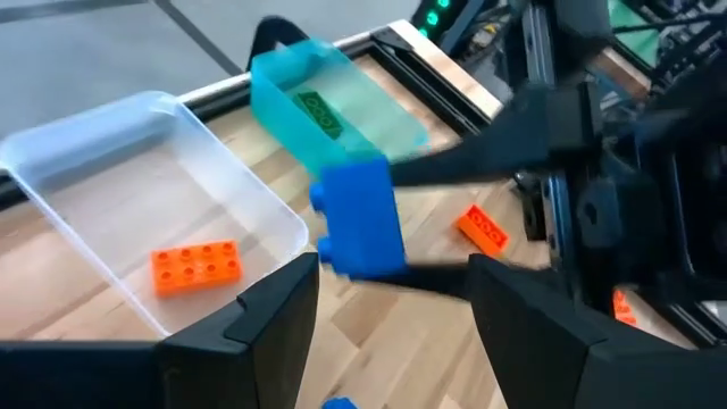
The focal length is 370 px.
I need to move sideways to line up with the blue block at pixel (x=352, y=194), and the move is 15 millimetres left.
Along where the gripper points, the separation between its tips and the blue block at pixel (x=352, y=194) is 38 millimetres.
